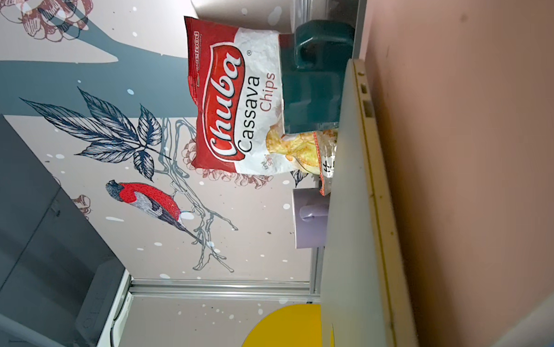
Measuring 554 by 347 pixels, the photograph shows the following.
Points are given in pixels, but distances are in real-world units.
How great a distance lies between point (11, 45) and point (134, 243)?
45.0 cm

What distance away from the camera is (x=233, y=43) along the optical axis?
0.376 metres

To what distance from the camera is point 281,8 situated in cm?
41.3

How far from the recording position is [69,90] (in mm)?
515

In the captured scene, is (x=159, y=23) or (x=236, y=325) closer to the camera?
(x=159, y=23)

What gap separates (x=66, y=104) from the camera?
0.532 m

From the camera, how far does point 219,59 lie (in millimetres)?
383

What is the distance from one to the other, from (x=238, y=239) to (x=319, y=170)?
0.441 m

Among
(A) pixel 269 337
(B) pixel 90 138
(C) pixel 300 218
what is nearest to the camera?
(C) pixel 300 218

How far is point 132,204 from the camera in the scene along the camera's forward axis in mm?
687

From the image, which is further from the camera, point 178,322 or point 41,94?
point 178,322

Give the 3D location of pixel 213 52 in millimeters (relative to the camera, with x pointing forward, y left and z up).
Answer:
(387, 74, 132)

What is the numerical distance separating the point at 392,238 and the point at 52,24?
0.527 metres

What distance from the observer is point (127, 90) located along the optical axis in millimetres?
510

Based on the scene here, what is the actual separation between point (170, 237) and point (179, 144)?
28.1 centimetres

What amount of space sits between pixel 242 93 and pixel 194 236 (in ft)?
1.522

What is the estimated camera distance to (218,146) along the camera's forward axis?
0.415 metres

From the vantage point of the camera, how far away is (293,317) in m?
0.476

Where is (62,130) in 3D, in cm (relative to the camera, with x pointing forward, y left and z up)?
(56.6, 36.7, 6.5)

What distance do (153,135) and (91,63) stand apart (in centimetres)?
12.9

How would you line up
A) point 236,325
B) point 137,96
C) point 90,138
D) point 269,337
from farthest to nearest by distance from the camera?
point 236,325 → point 90,138 → point 137,96 → point 269,337

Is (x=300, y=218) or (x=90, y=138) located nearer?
(x=300, y=218)

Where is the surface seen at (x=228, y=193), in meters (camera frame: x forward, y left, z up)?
(0.652, 0.097, -0.041)
